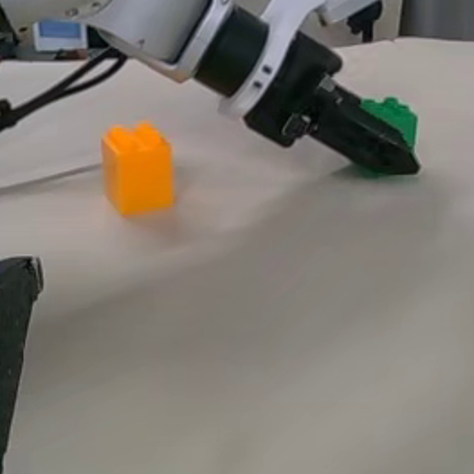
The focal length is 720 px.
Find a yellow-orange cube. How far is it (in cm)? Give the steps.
Position in the image: (137, 154)
Opposite edges: (134, 129), (142, 212)
Size in pixels = √((142 − 134)² + (212 − 129)²) = 83 px
Real size ≈ 4.4 cm
Distance from the camera = focal length × real size / size in pixels = 720 × 4.4 / 83 = 38.2 cm
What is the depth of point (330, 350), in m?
0.28
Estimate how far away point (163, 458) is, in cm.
23.1
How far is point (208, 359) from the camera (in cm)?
27.6
